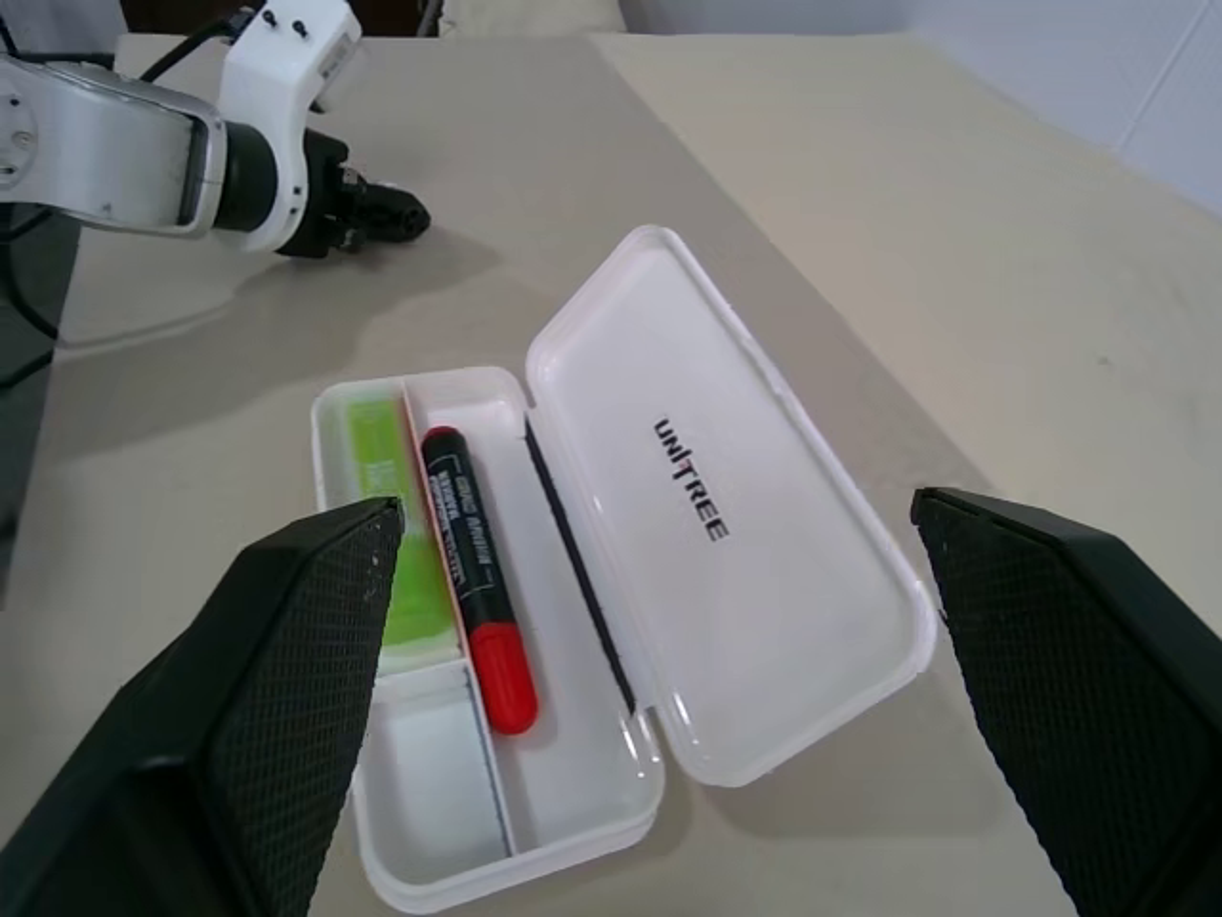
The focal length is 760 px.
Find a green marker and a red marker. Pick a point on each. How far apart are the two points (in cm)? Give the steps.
Green marker: pixel (417, 619), depth: about 25.0 cm
Red marker: pixel (499, 654), depth: about 23.5 cm
Gap in the image plane: about 3.0 cm
Depth gap = 25.0 - 23.5 = 1.5 cm
Total distance = sqrt(gap in the image plane^2 + depth gap^2) = sqrt(3.0^2 + 1.5^2) = 3.4 cm
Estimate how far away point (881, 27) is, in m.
0.911
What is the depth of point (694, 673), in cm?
23.0
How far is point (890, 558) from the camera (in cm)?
19.3
